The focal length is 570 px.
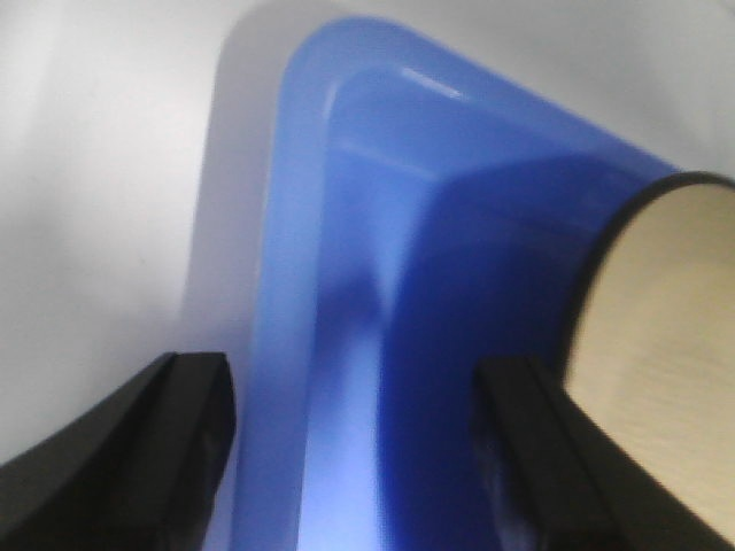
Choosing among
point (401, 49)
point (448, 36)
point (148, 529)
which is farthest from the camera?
point (448, 36)

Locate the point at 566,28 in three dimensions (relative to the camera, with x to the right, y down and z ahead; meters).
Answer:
(0.108, -0.114, 0.292)

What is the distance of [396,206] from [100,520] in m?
0.136

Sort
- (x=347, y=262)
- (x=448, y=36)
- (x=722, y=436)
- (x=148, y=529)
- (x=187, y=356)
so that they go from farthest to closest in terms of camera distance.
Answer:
1. (x=448, y=36)
2. (x=722, y=436)
3. (x=347, y=262)
4. (x=187, y=356)
5. (x=148, y=529)

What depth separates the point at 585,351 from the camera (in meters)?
0.153

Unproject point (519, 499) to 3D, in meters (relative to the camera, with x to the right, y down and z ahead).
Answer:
(0.022, 0.033, 0.076)

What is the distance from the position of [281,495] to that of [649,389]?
12.9 cm

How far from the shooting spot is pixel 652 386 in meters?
0.185

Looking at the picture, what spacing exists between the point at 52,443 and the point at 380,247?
0.121 metres

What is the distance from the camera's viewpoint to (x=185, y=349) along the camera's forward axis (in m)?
0.153

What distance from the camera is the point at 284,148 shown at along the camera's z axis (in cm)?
13.1

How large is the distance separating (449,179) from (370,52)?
0.208 ft

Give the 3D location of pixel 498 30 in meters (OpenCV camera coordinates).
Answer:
(0.066, -0.101, 0.262)

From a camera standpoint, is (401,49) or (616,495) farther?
(401,49)

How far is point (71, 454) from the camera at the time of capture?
0.240ft

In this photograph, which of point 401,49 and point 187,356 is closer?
point 187,356

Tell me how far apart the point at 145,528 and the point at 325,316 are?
101 millimetres

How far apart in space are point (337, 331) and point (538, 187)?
92 mm

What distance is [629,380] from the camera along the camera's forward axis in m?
0.178

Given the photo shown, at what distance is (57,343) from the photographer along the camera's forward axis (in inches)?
5.45

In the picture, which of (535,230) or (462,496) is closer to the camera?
(462,496)

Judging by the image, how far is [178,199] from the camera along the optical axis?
0.162 m

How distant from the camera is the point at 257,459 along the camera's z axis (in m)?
0.115
